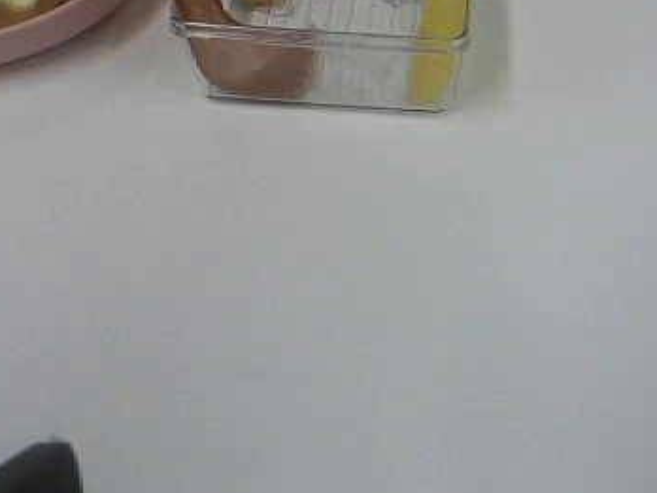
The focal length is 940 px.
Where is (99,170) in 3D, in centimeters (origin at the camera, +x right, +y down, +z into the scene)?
(-10.2, -3.4, 43.8)

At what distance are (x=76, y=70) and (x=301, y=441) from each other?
228 millimetres

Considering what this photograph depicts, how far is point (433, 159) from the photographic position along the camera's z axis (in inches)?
16.98

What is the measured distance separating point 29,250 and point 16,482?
32.0 cm

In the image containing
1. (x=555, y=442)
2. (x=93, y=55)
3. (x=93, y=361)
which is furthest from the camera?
(x=93, y=55)

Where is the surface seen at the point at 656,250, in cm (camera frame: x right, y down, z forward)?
(14.0, 0.2, 39.4)

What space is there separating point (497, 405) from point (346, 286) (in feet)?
0.266

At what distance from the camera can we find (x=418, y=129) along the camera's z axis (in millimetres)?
443

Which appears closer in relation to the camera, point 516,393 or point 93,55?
point 516,393

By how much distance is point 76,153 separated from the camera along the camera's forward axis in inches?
17.50

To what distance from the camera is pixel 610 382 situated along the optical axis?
1.178 feet

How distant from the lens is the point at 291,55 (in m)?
0.423

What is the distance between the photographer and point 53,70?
0.477 metres

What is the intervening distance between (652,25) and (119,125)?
0.271 metres

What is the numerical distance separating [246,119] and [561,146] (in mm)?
149

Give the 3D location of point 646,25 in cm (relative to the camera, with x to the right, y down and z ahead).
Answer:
(16.5, -11.5, 47.7)

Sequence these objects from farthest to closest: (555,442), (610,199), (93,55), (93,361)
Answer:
(93,55), (610,199), (93,361), (555,442)

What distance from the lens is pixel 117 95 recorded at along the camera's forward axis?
1.528ft

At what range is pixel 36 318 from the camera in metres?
0.394

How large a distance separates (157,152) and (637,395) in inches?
9.34

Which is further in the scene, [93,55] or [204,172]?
[93,55]

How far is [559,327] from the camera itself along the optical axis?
0.375 m

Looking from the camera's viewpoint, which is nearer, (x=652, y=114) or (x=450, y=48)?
(x=450, y=48)
